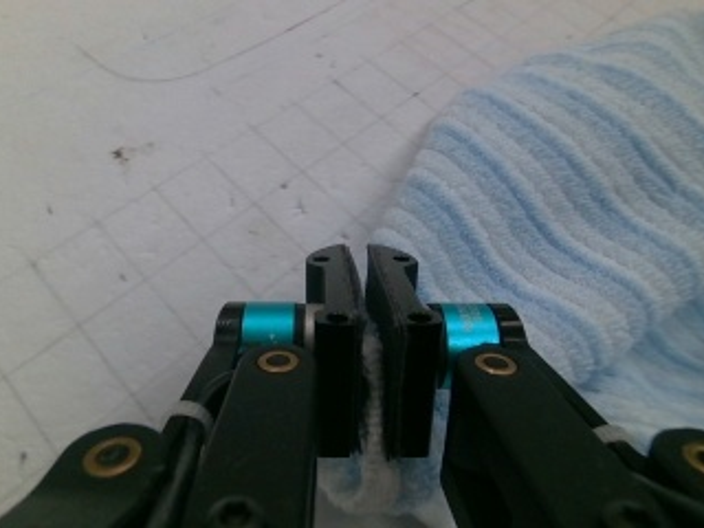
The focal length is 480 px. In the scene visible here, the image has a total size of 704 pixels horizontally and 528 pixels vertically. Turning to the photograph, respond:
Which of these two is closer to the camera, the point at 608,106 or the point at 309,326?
the point at 309,326

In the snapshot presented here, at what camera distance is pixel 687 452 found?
59 millimetres

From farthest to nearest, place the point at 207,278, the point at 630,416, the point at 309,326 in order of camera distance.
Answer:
1. the point at 207,278
2. the point at 630,416
3. the point at 309,326

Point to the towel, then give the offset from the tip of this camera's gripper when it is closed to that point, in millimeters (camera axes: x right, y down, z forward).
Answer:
(595, 210), offset (73, -24, 36)

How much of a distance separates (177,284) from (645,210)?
140 millimetres

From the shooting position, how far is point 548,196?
0.15 metres

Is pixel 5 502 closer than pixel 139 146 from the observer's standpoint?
Yes

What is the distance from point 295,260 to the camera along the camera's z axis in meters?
0.14

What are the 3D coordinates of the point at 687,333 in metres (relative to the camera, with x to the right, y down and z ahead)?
(0.081, 0.017, 0.123)

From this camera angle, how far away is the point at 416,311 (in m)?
0.08

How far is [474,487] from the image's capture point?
0.07m

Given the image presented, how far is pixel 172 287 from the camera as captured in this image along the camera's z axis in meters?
0.13

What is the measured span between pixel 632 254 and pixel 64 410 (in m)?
0.16

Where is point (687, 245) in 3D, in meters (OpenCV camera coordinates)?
(0.094, -0.005, 0.142)

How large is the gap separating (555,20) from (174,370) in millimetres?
223

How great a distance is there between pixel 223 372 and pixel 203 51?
14.5 centimetres

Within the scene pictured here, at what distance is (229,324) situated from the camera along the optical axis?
82 millimetres

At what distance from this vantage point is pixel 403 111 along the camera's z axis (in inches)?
6.98
